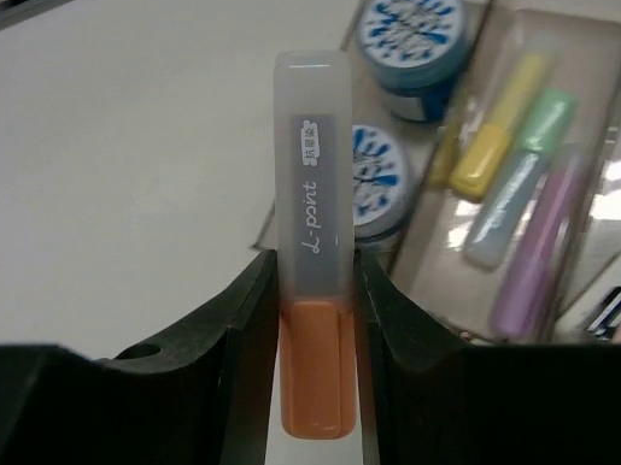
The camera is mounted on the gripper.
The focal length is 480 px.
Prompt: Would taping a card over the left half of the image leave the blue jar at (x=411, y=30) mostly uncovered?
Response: Yes

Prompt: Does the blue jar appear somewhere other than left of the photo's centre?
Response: Yes

